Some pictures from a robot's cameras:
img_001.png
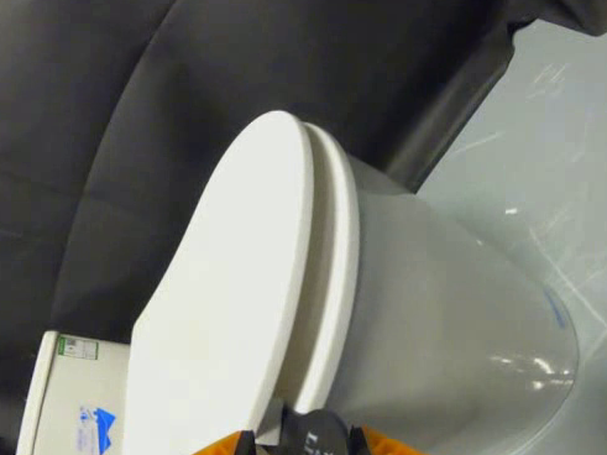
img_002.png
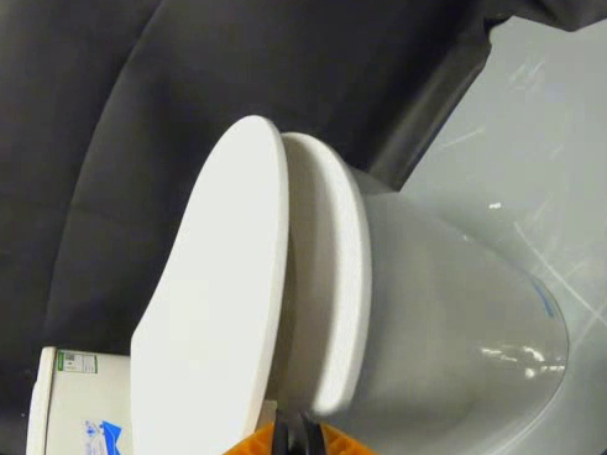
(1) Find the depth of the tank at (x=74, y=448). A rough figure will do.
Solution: Approximately 39 centimetres
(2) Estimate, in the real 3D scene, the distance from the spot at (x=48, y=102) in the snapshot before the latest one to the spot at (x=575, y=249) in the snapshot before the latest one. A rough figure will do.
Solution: Approximately 95 centimetres
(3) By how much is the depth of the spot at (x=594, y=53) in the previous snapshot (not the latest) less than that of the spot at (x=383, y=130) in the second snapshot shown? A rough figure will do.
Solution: 34 centimetres
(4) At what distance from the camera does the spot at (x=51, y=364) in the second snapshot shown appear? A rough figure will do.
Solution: Approximately 50 centimetres
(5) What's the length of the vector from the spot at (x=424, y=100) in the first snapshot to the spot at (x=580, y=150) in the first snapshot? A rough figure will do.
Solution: Approximately 40 centimetres
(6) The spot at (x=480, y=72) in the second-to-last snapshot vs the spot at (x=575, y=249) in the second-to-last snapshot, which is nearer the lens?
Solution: The spot at (x=575, y=249) in the second-to-last snapshot
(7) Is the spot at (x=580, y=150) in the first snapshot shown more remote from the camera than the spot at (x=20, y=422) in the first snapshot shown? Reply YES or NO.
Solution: NO
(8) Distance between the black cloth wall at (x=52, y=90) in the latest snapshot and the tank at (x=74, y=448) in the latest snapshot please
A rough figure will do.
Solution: Approximately 68 centimetres
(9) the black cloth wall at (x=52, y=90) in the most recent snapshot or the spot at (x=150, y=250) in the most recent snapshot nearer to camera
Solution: The black cloth wall at (x=52, y=90) in the most recent snapshot
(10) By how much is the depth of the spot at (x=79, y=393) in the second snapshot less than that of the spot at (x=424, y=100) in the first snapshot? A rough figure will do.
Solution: 37 centimetres
